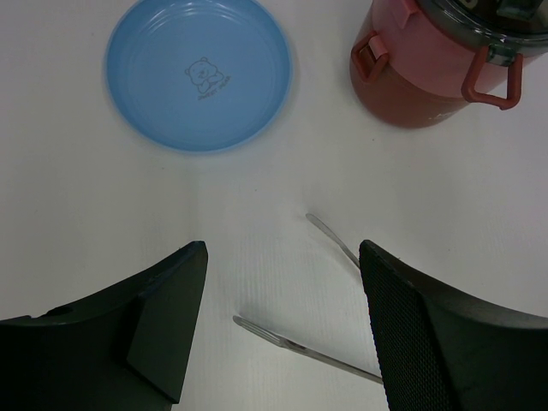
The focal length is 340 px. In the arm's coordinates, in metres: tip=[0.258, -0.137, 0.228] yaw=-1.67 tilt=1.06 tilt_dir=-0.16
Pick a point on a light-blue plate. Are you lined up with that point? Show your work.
Light-blue plate: pixel (200, 73)
Spot straight below the gripper: (263, 260)
Offset right in the picture ≈ -0.073 m
Offset up in the picture ≈ 0.210 m
Picture right, in the arm's axes = (cos(yaw), sin(yaw)) = (cos(-1.67), sin(-1.67)) = (-0.099, -0.995)
Picture up, in the arm's axes = (-sin(yaw), cos(yaw)) = (0.995, -0.099)
Move = offset right × picture right + offset up × picture up = -0.073 × (-0.099, -0.995) + 0.210 × (0.995, -0.099) = (0.216, 0.052) m
New position = tip + move = (0.258, -0.137) + (0.216, 0.052) = (0.474, -0.085) m
Distance to move = √(0.216² + 0.052²) = 0.222 m
Lined up (within 0.02 m)? 0.222 ≥ 0.02, so no
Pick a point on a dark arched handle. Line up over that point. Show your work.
Dark arched handle: pixel (473, 96)
Spot straight below the gripper: (263, 260)
Offset right in the picture ≈ 0.141 m
Offset up in the picture ≈ 0.110 m
Picture right, in the arm's axes = (cos(yaw), sin(yaw)) = (cos(-1.67), sin(-1.67)) = (-0.099, -0.995)
Picture up, in the arm's axes = (-sin(yaw), cos(yaw)) = (0.995, -0.099)
Move = offset right × picture right + offset up × picture up = 0.141 × (-0.099, -0.995) + 0.110 × (0.995, -0.099) = (0.095, -0.151) m
New position = tip + move = (0.258, -0.137) + (0.095, -0.151) = (0.353, -0.288) m
Distance to move = √(0.095² + (-0.151)²) = 0.178 m
Lined up to begin with (within 0.02 m)? 0.178 ≥ 0.02, so no
